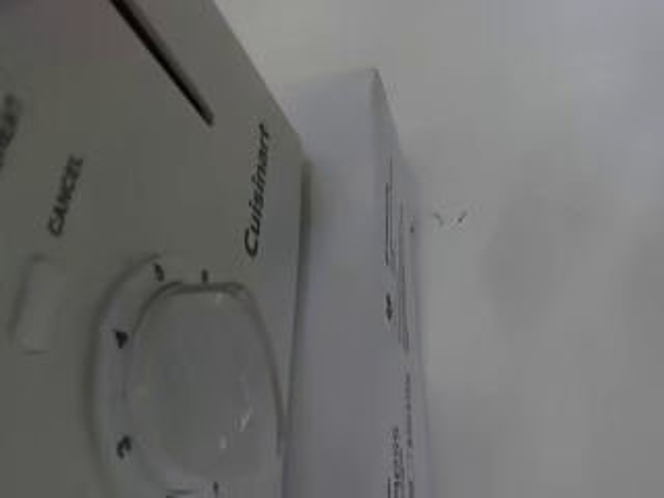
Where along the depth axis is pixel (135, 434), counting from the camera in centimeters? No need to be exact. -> 10 cm
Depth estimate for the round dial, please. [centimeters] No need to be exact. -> 12 cm
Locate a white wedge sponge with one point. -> I don't see any white wedge sponge in this image.
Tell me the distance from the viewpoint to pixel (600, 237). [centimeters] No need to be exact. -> 24 cm
